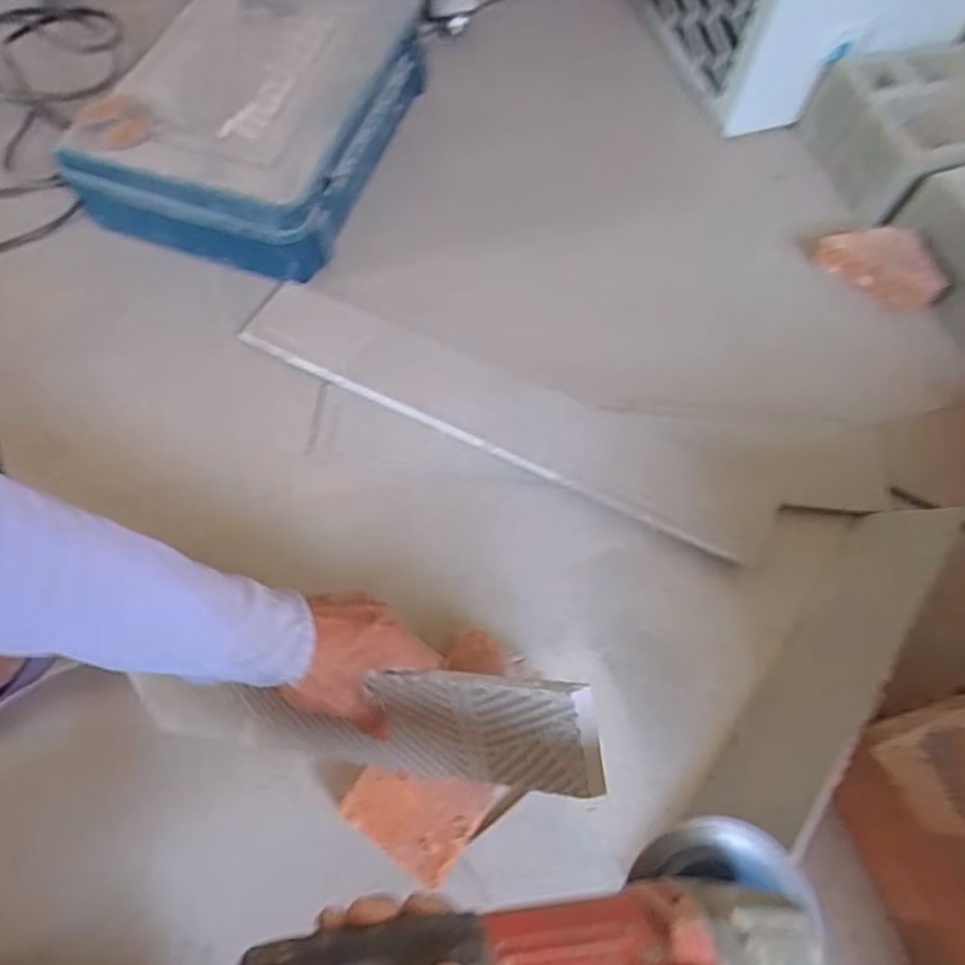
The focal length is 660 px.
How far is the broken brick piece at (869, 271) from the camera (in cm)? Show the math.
Edges: (823, 235), (936, 303)
Actual size ≈ 15.8 cm
Size in the image = √((936 − 823)² + (303 − 235)²) = 132 px
Distance from the camera = focal length × actual size / size in the image = 660 × 15.8 / 132 = 79.0 cm
